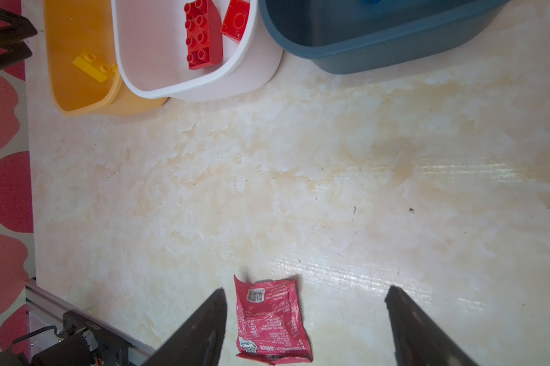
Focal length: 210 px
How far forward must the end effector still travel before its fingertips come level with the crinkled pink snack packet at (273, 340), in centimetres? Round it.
Estimated 6cm.
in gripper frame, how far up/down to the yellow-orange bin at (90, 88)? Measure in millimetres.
Shift 57mm up.
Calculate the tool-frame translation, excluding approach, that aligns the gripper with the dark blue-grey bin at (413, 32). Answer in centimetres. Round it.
It's 6cm to the right and 10cm up.
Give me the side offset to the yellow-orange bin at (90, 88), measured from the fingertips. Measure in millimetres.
303mm to the left, roughly.
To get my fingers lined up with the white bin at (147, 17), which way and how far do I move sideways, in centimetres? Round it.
I'd say 17cm to the left.
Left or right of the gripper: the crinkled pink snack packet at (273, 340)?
Left.
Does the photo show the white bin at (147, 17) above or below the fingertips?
The white bin at (147, 17) appears above the fingertips in the photo.
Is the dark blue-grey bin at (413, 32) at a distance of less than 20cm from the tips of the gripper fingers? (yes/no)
yes
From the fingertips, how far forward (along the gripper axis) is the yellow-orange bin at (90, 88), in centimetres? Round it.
27cm along the approach axis.
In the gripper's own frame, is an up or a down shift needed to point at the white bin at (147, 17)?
Shift up.
